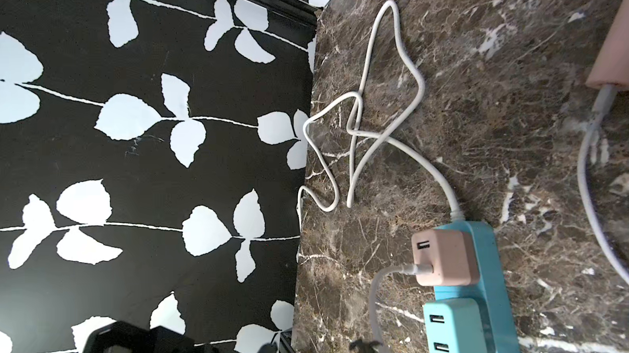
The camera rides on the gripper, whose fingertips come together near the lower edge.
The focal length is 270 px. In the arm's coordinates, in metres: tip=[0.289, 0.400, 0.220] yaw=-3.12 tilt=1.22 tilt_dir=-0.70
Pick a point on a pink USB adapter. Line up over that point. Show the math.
Pink USB adapter: pixel (445, 257)
Where the gripper would land: (586, 308)
Offset right in the picture ≈ -0.051 m
Offset up in the picture ≈ 0.031 m
Picture right, in the arm's axes = (cos(yaw), sin(yaw)) = (cos(-3.12), sin(-3.12)) = (-1.000, -0.022)
Picture up, in the arm's axes = (-sin(yaw), cos(yaw)) = (0.022, -1.000)
Move = offset right × picture right + offset up × picture up = -0.051 × (-1.000, -0.022) + 0.031 × (0.022, -1.000) = (0.052, -0.030) m
New position = tip + move = (0.289, 0.400) + (0.052, -0.030) = (0.341, 0.370) m
Length of the move = √(0.052² + (-0.030)²) = 0.060 m
Already lined up (within 0.02 m)? 0.060 ≥ 0.02, so no
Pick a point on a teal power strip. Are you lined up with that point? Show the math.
Teal power strip: pixel (485, 323)
Where the gripper would land: (586, 308)
Offset right in the picture ≈ -0.050 m
Offset up in the picture ≈ -0.016 m
Picture right, in the arm's axes = (cos(yaw), sin(yaw)) = (cos(-3.12), sin(-3.12)) = (-1.000, -0.022)
Picture up, in the arm's axes = (-sin(yaw), cos(yaw)) = (0.022, -1.000)
Move = offset right × picture right + offset up × picture up = -0.050 × (-1.000, -0.022) + (-0.016) × (0.022, -1.000) = (0.050, 0.017) m
New position = tip + move = (0.289, 0.400) + (0.050, 0.017) = (0.339, 0.417) m
Length of the move = √(0.050² + 0.017²) = 0.053 m
Lined up (within 0.02 m)? 0.053 ≥ 0.02, so no
